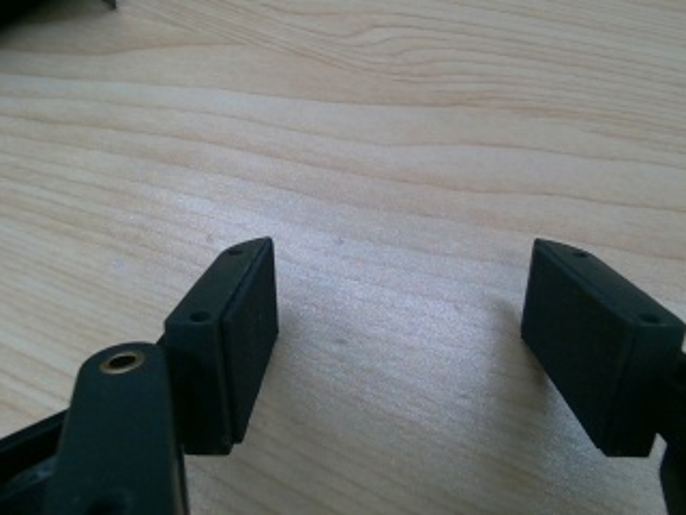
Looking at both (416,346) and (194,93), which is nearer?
(416,346)

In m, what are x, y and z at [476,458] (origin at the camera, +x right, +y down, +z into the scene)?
(0.028, 0.041, 0.094)

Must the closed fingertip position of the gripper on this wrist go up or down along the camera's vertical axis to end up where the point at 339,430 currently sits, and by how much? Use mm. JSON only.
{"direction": "down", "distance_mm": 30}

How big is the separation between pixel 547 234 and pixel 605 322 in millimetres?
56

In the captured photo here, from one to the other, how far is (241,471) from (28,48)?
156 millimetres

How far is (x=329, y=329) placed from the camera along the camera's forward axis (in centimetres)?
10.9

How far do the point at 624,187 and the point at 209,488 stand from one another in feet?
0.422

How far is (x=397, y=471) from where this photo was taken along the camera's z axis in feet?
0.307

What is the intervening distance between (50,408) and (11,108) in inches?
3.85

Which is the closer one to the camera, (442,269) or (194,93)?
(442,269)

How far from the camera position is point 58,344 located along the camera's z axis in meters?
0.109

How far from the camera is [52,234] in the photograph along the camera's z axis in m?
0.123

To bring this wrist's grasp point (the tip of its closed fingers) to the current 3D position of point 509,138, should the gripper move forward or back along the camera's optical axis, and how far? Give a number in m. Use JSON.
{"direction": "forward", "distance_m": 0.024}

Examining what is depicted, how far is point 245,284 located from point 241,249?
0.048ft

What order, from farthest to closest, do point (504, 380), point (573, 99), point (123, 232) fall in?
1. point (573, 99)
2. point (123, 232)
3. point (504, 380)

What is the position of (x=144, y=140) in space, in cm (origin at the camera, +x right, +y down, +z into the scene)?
(-5.8, -3.4, 13.8)

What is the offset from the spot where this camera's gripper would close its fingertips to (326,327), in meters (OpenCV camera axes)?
(-0.018, 0.010, -0.002)

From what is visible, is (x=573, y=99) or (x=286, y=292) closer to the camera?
(x=286, y=292)

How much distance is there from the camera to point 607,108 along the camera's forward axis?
5.56 inches

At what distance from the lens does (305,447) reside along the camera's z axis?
3.80 inches

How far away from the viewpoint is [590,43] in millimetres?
156

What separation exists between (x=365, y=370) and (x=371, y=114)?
78mm

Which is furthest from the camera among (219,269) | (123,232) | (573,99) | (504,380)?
(573,99)

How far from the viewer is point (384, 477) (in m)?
0.093

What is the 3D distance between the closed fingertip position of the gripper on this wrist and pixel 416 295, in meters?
0.005

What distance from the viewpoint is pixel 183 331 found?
0.065 metres

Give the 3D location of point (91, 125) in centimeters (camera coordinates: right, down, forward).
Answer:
(-7.5, -3.9, 14.2)
